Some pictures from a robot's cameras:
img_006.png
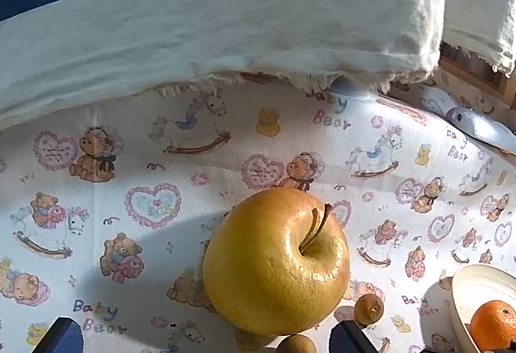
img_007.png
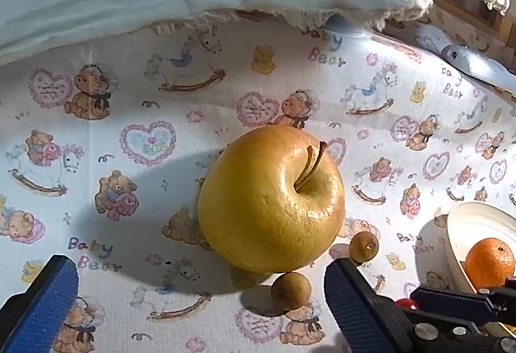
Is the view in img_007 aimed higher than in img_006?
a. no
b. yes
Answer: a
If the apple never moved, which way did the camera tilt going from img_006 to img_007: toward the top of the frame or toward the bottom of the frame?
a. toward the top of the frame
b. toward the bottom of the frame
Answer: b
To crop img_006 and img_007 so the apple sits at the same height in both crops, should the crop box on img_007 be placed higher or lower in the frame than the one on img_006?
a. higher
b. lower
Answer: a
